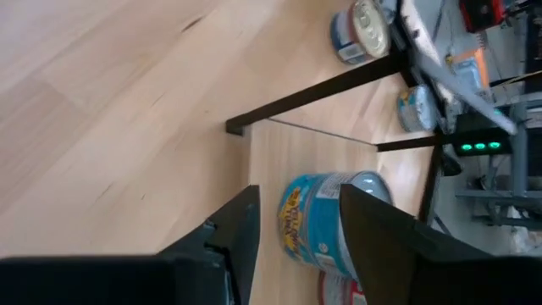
[request] how far till the fingertips are even with the blue tin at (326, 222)
(Unit: inches) Roughly is fine. Number only.
[reply] 3
[request] Up or down in the image to point at the blue tin?
[reply] down
[request] Would you say the blue tin is left or right of the gripper?
[reply] right
